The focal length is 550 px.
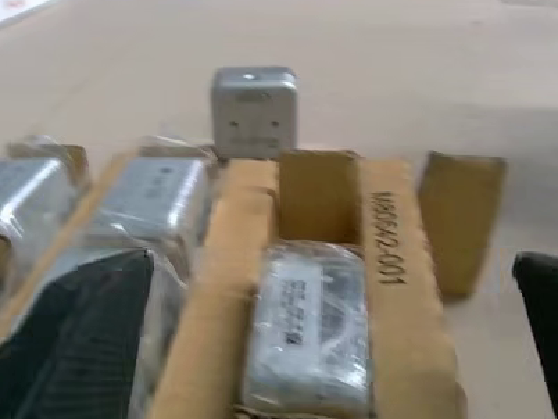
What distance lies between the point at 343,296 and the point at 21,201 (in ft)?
0.317

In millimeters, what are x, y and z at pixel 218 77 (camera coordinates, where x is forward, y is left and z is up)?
(252, 27, 60)

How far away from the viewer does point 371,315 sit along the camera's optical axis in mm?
125

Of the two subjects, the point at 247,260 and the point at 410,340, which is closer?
the point at 410,340

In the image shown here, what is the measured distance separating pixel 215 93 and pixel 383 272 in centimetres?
14.2

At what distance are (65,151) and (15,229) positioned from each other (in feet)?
0.134

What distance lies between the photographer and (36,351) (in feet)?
0.208

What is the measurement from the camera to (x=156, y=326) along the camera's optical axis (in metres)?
0.120

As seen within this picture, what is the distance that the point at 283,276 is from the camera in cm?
12.2

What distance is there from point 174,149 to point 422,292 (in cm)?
9.0

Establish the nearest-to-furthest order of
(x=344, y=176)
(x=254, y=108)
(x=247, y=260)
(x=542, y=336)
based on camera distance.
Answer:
(x=542, y=336), (x=247, y=260), (x=344, y=176), (x=254, y=108)

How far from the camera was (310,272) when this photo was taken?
0.403 feet

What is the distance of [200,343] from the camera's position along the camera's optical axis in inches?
4.69

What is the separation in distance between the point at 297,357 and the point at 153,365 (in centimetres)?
3.3

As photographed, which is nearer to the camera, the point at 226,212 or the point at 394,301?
the point at 394,301

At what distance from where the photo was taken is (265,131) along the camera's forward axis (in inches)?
10.18

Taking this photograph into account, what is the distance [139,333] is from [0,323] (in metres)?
0.052

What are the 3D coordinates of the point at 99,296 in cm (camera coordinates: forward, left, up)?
(7.6, 2.5, -1.2)

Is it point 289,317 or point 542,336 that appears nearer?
point 542,336

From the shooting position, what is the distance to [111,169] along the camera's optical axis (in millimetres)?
188

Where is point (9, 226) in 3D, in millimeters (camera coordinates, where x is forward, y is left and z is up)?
(146, 72, -5)

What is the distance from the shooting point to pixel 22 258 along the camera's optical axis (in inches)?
5.76

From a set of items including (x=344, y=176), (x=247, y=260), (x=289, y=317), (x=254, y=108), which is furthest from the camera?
(x=254, y=108)
